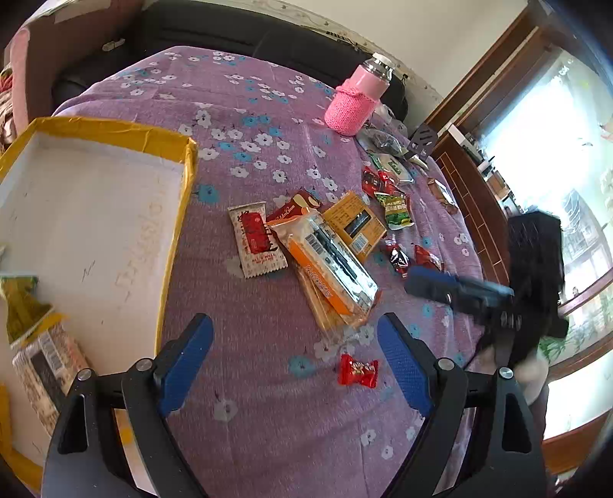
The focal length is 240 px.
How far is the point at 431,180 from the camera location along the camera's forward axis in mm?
480

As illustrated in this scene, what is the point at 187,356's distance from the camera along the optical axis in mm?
81

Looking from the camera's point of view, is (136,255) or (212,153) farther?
(212,153)

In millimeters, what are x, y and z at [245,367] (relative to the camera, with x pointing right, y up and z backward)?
(-38, -87, -159)

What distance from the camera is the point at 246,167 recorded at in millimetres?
261

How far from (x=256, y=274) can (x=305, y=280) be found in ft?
0.149

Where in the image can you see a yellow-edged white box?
[84,214]

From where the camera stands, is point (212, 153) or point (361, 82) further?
point (361, 82)

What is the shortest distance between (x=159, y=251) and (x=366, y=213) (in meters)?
0.238

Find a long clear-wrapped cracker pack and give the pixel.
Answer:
(329,264)

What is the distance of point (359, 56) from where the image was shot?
106.4 centimetres

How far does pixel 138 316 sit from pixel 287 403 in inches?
5.08

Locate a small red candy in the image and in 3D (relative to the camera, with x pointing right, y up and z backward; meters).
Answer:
[358, 374], at (0.056, -0.108, -0.184)

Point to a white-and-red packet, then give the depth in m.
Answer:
(254,239), 0.211 m

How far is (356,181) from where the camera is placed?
0.338m

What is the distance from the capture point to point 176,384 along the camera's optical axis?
0.069m

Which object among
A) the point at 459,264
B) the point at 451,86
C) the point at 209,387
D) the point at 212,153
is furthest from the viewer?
the point at 451,86

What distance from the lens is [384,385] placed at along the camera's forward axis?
0.200 m

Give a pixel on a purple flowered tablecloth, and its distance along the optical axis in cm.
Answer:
(267, 421), 14.3 cm

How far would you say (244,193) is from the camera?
0.793ft

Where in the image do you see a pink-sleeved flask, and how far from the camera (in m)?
(356,100), 0.353 m

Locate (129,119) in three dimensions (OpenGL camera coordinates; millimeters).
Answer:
(-208, 165, -207)

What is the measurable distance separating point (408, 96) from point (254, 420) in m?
1.939
